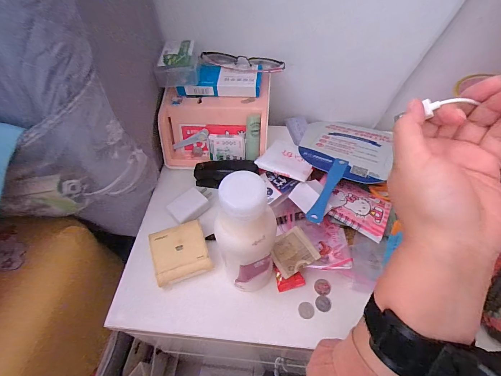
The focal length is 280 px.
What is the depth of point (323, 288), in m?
0.346
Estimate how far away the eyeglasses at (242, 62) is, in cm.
44.3
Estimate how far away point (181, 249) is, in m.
0.354
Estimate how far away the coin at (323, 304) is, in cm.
34.1
